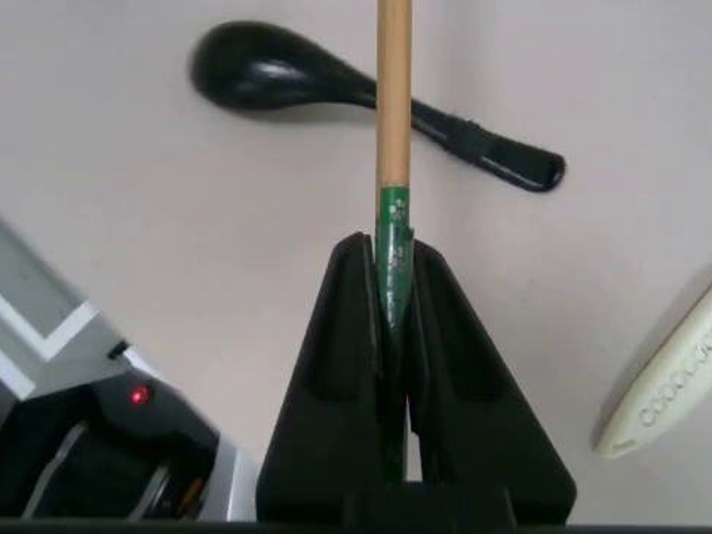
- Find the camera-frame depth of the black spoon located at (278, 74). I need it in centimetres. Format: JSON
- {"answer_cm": 19.3}
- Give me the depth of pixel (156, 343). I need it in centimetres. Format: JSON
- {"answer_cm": 19.7}
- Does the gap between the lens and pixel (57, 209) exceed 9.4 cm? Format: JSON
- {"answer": true}
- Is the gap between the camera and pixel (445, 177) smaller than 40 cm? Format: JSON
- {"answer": true}
